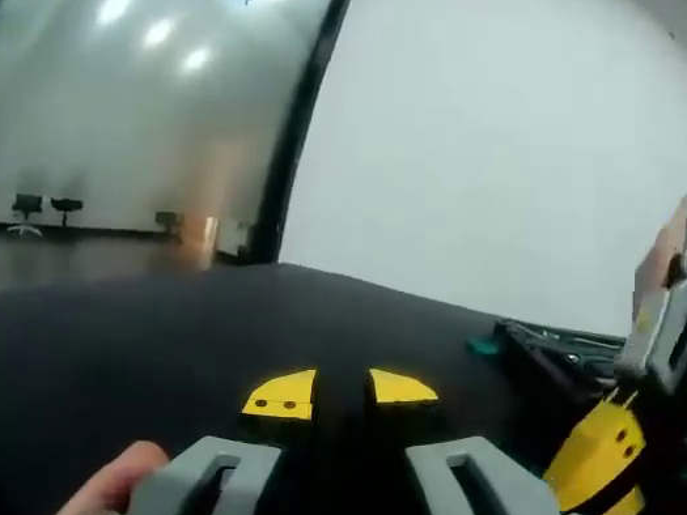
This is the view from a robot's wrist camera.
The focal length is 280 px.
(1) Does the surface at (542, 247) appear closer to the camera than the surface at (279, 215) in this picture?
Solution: Yes
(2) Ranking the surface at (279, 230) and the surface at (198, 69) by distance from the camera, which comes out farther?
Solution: The surface at (279, 230) is further away.
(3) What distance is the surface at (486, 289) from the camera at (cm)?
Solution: 57.4 centimeters or so.
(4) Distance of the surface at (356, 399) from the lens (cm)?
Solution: The camera is 16.2 centimeters from the surface at (356, 399).
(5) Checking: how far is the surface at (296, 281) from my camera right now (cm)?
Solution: Depth: 47.9 centimeters.
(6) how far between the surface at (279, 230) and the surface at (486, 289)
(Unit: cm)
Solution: Close to 52.2 centimeters.
